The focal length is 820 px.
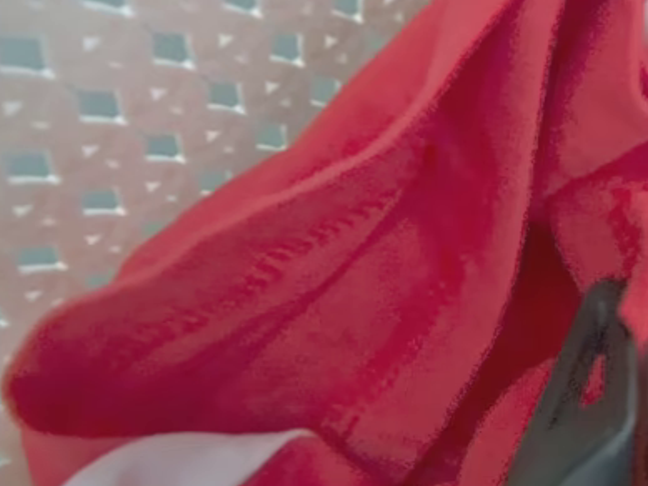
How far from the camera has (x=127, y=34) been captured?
0.110 metres

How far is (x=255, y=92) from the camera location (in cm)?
13.0

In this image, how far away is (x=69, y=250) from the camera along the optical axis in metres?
0.131

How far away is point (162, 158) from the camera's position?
129mm

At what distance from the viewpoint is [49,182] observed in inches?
4.71

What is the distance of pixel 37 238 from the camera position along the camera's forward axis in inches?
4.92
